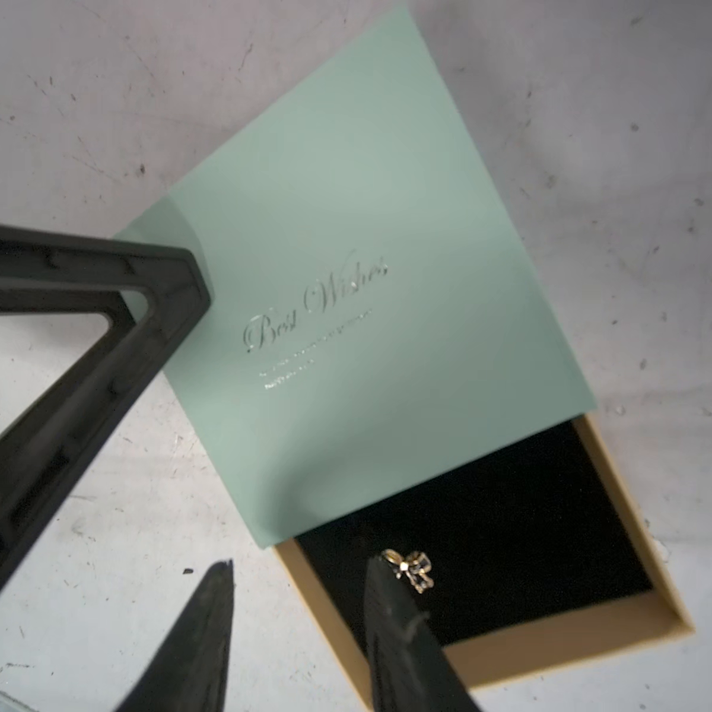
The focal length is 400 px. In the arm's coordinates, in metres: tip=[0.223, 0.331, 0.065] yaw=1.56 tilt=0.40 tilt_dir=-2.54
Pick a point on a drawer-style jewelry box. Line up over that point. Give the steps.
Drawer-style jewelry box: at (369, 258)
Where the gripper would land: (339, 487)
Error right in the picture: about 0.011 m
Error up in the picture: about 0.072 m
Picture right, in the arm's axes = (cos(yaw), sin(yaw)) = (cos(1.56), sin(1.56)) = (0.011, 1.000)
Picture up, in the arm's axes = (-sin(yaw), cos(yaw)) = (-1.000, 0.011)
Move = error right * picture right + error up * picture up = 0.011 * (0.011, 1.000) + 0.072 * (-1.000, 0.011) = (-0.072, 0.012) m
Goal = tip + move = (0.223, 0.331) + (-0.072, 0.012) = (0.151, 0.343) m
Distance to move = sqrt((-0.072)^2 + 0.012^2) = 0.073 m
Lined up before moving (within 0.02 m)? 0.073 >= 0.02, so no
